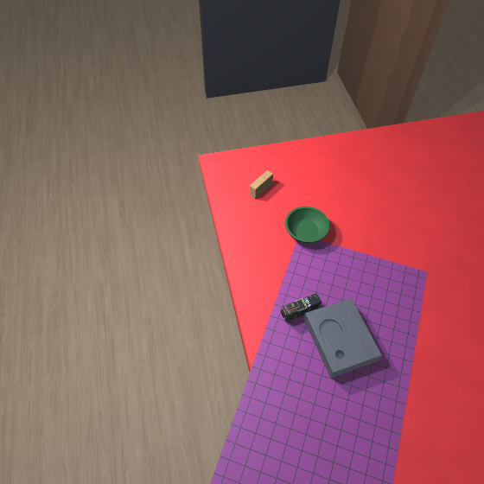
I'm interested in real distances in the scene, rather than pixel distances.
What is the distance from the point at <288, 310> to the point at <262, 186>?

about 0.28 m

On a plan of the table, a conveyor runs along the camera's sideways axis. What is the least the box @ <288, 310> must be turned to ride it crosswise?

about 67°

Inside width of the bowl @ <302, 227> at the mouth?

about 0.07 m

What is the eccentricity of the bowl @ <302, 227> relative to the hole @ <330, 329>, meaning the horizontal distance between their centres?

about 0.22 m

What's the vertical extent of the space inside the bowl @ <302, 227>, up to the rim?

about 0.02 m

